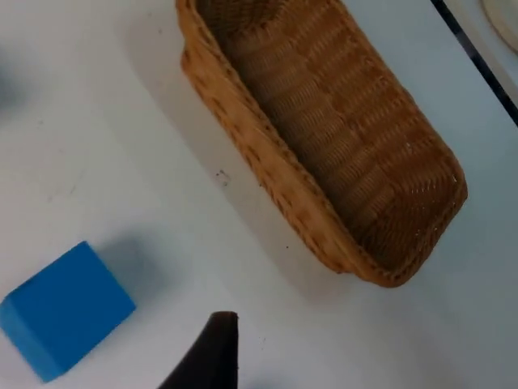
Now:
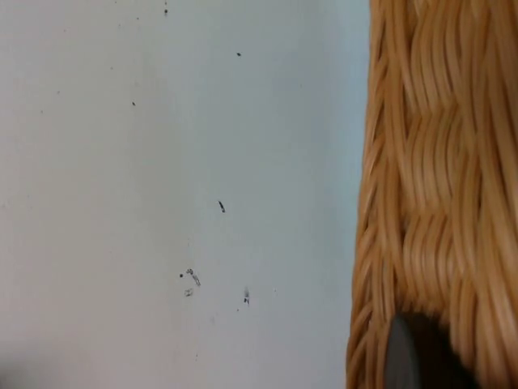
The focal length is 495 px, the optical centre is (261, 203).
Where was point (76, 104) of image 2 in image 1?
[126, 91]
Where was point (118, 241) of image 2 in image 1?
[175, 162]
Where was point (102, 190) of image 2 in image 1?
[157, 135]
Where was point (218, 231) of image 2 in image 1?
[230, 149]
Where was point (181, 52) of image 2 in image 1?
[172, 51]
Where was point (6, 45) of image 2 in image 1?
[79, 66]
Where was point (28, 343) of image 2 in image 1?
[148, 222]
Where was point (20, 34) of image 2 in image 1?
[85, 59]
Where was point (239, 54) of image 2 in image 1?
hidden
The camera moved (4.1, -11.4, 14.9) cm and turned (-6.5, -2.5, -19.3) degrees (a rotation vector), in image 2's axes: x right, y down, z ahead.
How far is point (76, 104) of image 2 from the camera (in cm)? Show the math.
Match in image 1: (126, 91)
Lens distortion: small
Without the rotation = (126, 91) rotated by (6.5, 2.5, 19.3) degrees = (199, -4)
Parallax in x = 199 − 76 = 123 px
Pixels from centre = 199 − 261 = -62 px
Depth = (focal length × move right − pixels from centre × move ahead) ÷ parallax = (495 × 4.1 − (-62) × 14.9) ÷ 123 = (2029.5 − (-923.8)) ÷ 123 = 2953.3 ÷ 123 = 24.0 cm
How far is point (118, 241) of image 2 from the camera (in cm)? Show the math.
Match in image 1: (175, 162)
Lens distortion: small
Without the rotation = (175, 162) rotated by (6.5, 2.5, 19.3) degrees = (223, 83)
Parallax in y = 83 − 241 = -158 px
Pixels from centre = 83 − 203 = -120 px
Depth = (focal length × move down − pixels from centre × move ahead) ÷ parallax = (495 × (-11.4) − (-120) × 14.9) ÷ (-158) = (-5643 − (-1788)) ÷ (-158) = -3855 ÷ (-158) = 24.4 cm
